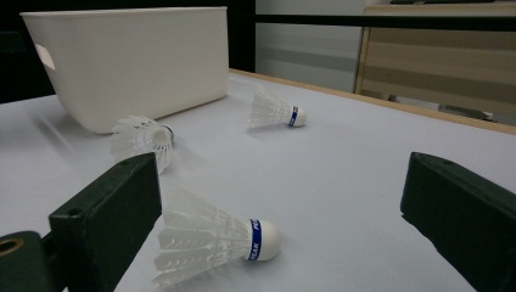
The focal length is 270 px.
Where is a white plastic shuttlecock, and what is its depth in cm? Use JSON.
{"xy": [140, 136], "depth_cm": 25.9}
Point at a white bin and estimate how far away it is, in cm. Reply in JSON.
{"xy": [135, 61], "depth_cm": 33.8}
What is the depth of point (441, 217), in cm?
7.9
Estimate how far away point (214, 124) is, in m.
0.379
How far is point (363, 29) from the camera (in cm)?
133.6
